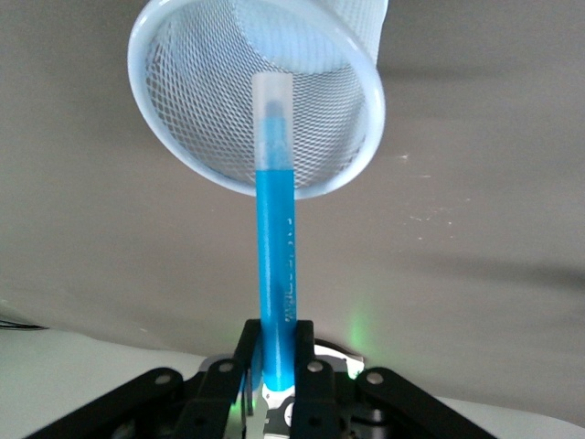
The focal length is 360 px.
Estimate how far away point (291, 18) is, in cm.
17.7
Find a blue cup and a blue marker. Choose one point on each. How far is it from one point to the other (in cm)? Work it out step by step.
Blue cup: at (201, 101), depth ≈ 15.3 cm
Blue marker: at (275, 229), depth ≈ 13.5 cm
Offset across the image ≈ 6.4 cm
Depth offset = 15.3 - 13.5 = 1.8 cm
Straight-line distance = √(offset across the image² + depth offset²) = √(6.4² + 1.8²) = 6.6 cm
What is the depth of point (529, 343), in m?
0.465
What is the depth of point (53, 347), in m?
0.962
